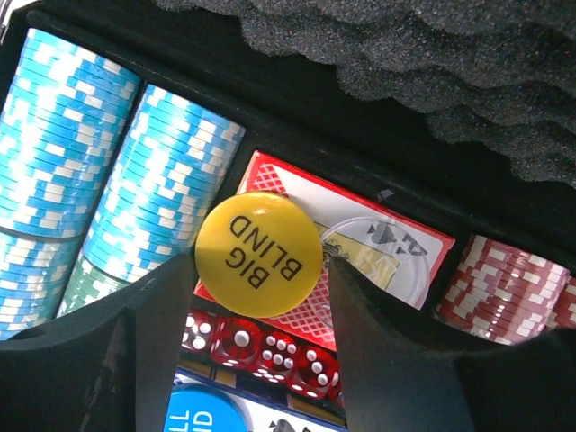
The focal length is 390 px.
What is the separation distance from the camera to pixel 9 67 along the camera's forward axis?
0.446 ft

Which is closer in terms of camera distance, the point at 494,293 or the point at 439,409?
the point at 439,409

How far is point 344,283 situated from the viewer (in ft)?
0.37

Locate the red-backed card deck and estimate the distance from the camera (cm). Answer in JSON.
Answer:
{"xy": [284, 180], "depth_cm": 15.6}

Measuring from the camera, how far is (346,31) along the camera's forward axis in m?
0.11

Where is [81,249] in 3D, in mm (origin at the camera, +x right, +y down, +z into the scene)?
(-83, 14, 153)

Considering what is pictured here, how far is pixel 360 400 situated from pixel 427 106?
0.09 metres

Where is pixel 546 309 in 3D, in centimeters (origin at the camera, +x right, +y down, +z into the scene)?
(10.0, 3.6, 15.4)

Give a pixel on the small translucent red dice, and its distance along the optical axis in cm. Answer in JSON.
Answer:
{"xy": [266, 346], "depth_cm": 16.9}

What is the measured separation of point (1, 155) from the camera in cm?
12.9

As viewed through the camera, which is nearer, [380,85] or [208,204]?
[380,85]

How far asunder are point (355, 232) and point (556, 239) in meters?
0.08

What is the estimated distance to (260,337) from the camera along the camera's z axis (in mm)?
169

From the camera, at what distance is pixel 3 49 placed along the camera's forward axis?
0.13 m

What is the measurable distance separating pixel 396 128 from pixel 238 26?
6.5 centimetres

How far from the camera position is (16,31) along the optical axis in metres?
0.13

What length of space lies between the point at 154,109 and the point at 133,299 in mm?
69

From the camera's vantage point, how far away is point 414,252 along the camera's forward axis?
164mm

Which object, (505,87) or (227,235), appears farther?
(227,235)

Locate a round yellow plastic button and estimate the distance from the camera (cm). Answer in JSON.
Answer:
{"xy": [259, 255], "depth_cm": 15.1}
